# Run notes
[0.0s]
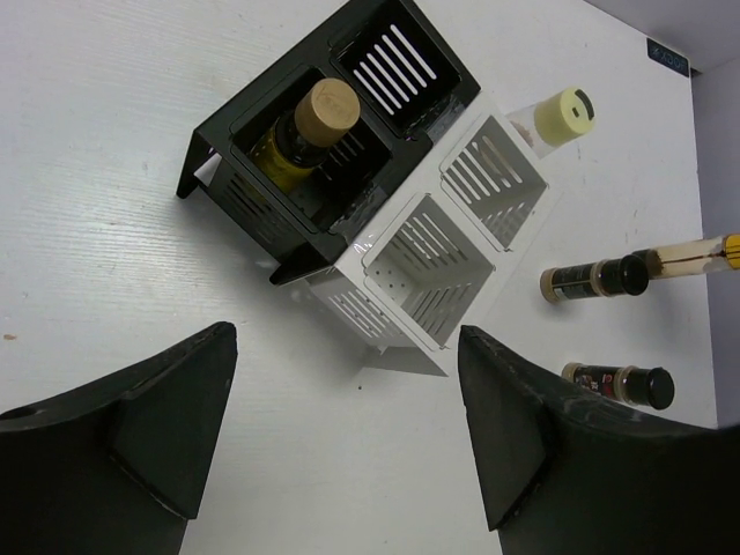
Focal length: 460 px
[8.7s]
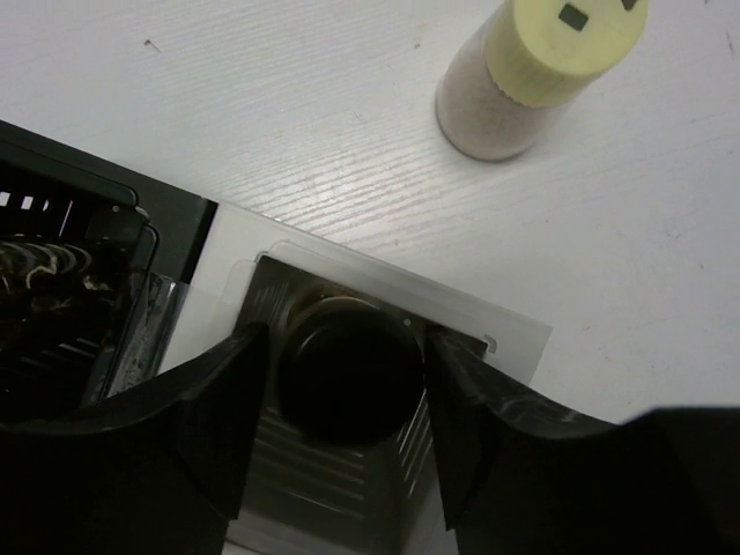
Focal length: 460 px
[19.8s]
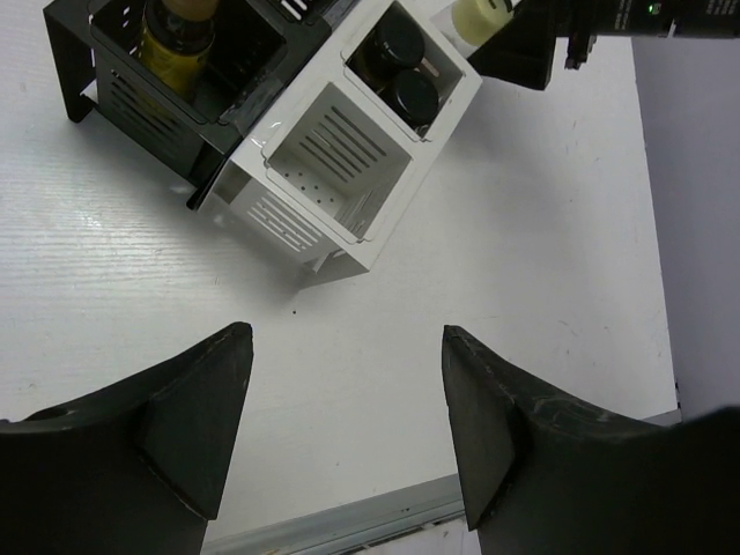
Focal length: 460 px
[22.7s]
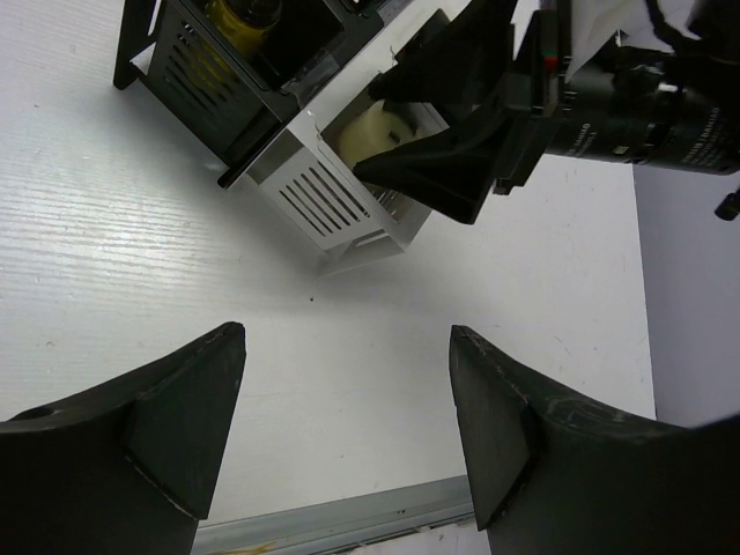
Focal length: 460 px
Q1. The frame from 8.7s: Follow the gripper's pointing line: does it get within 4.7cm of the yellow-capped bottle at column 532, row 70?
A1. no

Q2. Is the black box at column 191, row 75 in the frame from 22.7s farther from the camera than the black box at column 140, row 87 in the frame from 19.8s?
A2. yes

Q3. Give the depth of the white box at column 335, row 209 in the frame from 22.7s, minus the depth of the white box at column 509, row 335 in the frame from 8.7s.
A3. 18.2cm

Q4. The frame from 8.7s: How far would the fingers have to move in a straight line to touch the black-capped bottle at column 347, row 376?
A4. around 2.9cm

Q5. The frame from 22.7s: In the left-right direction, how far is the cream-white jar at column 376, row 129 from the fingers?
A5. right: 1.4cm

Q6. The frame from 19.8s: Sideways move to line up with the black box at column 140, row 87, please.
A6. left: 11.3cm

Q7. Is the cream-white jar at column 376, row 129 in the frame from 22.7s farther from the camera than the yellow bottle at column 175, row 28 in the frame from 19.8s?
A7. yes

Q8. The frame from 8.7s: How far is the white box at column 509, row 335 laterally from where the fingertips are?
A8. right: 5.0cm

